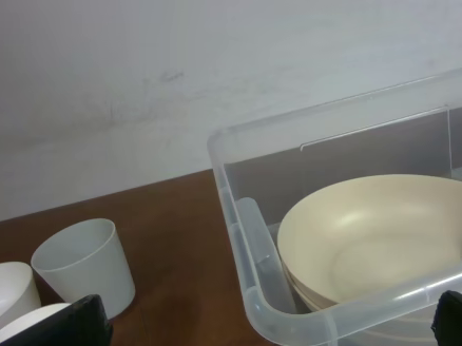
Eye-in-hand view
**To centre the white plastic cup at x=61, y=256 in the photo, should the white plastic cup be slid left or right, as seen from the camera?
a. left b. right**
b.

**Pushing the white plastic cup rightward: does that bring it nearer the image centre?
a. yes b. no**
a.

